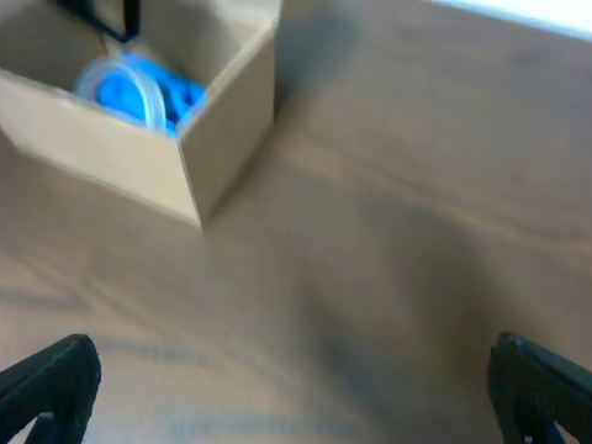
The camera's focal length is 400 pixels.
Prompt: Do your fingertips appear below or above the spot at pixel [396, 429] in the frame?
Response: The fingertips appear above the spot at pixel [396, 429] in the frame.

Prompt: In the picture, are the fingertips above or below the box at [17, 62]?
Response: The fingertips appear below the box at [17, 62] in the picture.

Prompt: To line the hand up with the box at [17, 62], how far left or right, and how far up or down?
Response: It needs 0.222 metres to the left and 0.054 metres up.

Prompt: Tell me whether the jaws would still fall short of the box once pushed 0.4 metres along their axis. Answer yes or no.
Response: no

